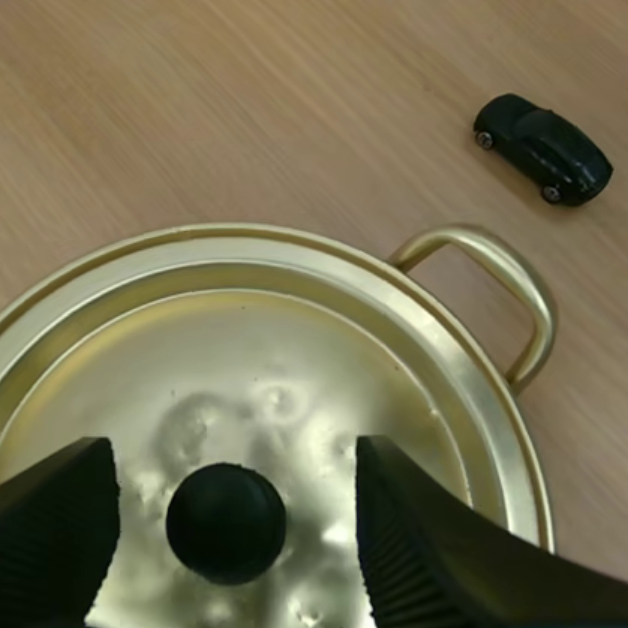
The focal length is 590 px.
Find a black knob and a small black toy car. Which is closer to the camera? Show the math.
Black knob: at (225, 510), depth ≈ 12.6 cm
Small black toy car: at (532, 138), depth ≈ 26.9 cm
Compare the depths: 12.6 < 26.9
Closer to the camera: black knob
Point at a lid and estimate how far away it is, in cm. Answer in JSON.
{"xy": [249, 345], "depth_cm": 17.4}
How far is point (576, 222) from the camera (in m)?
0.277
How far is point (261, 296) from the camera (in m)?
0.181
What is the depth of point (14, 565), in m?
0.082
